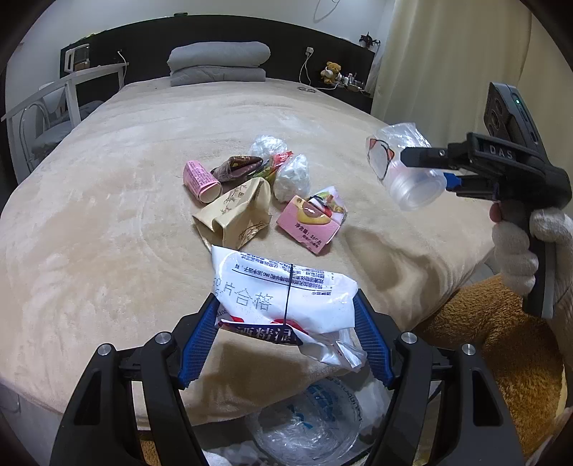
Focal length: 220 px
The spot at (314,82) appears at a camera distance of 1.705 metres.
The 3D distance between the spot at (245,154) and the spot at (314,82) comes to 1.921 metres.
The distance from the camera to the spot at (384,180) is 0.180 metres.
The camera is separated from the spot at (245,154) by 0.361 metres.
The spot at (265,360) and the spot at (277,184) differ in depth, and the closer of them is the spot at (265,360).
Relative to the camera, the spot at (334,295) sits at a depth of 0.108 metres.
